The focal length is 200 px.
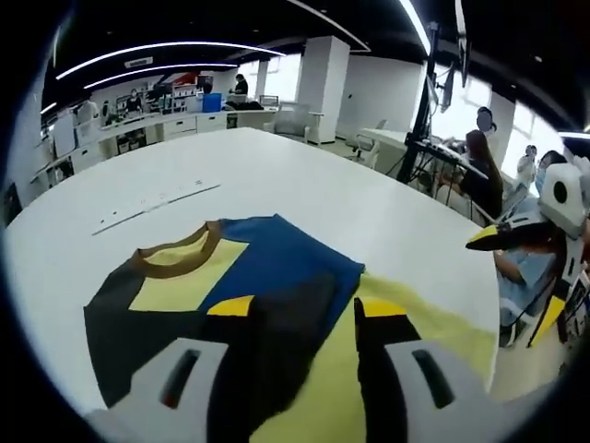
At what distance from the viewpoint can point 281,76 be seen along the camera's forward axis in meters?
4.72

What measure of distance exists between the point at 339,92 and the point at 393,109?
1322 millimetres

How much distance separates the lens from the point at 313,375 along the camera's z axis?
0.12 m

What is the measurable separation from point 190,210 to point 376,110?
495.0 centimetres

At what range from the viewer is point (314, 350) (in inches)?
5.48

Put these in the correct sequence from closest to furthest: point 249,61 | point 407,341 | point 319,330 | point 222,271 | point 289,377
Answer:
point 407,341, point 289,377, point 319,330, point 222,271, point 249,61

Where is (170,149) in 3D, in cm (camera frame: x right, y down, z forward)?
(-48.9, -24.5, 55.7)

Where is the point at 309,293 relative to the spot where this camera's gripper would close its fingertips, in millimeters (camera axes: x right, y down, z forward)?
(8, 27, 66)

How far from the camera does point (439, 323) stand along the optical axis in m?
0.16

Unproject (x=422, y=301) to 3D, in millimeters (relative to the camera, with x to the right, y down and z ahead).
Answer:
(145, 103, 190)

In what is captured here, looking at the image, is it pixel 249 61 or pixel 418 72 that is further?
pixel 249 61

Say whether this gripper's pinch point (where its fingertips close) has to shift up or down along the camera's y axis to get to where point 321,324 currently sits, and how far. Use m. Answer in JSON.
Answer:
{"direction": "down", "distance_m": 0.050}

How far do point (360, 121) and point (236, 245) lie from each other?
5.06 meters

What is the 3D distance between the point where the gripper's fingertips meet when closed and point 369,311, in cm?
4.9

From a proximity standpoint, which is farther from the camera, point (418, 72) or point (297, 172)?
point (418, 72)

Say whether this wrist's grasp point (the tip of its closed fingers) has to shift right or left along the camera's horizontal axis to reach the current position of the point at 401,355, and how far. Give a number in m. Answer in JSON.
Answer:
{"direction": "right", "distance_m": 0.040}

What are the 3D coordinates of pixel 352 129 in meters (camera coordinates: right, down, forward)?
(1.265, -2.278, 4.611)

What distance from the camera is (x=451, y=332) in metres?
0.15

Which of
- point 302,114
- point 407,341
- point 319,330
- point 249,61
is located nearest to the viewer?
point 407,341

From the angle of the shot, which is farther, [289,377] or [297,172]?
[297,172]

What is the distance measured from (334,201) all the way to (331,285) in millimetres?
202

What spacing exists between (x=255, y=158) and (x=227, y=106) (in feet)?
7.25

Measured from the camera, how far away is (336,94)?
378.0cm

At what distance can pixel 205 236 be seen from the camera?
0.24m

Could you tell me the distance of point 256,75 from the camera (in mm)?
5255

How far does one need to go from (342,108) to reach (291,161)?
16.365 ft

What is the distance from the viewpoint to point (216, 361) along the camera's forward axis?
49 millimetres
